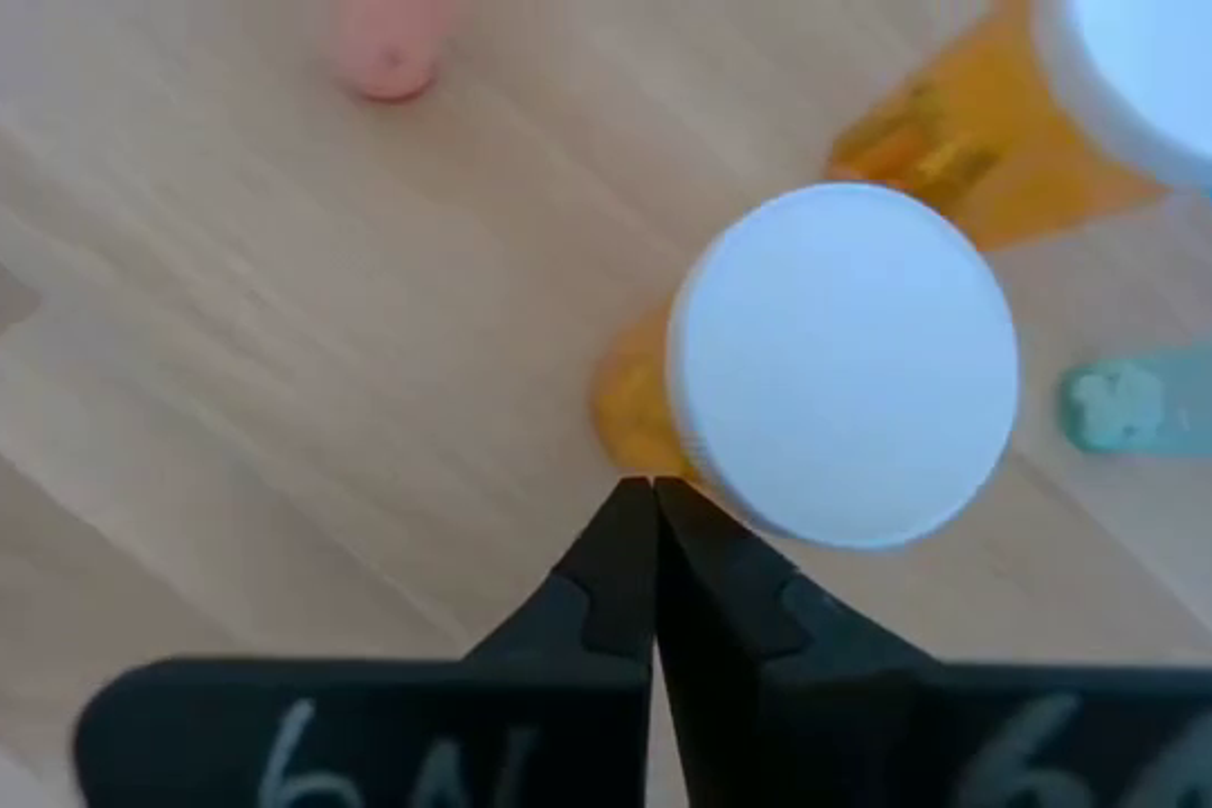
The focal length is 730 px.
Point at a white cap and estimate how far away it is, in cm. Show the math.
Position in the image: (842, 362)
Edge pixels: (842, 185), (842, 544)
Apparent span = 544 - 185 = 359 px
True span: about 4.3 cm
Distance from the camera = focal length * true span / apparent span = 730 * 4.3 / 359 = 8.7 cm
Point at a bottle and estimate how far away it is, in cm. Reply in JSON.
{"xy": [1103, 102], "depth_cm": 9.7}
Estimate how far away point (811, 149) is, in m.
0.162
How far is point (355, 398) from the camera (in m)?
0.138
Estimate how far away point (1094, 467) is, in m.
0.169
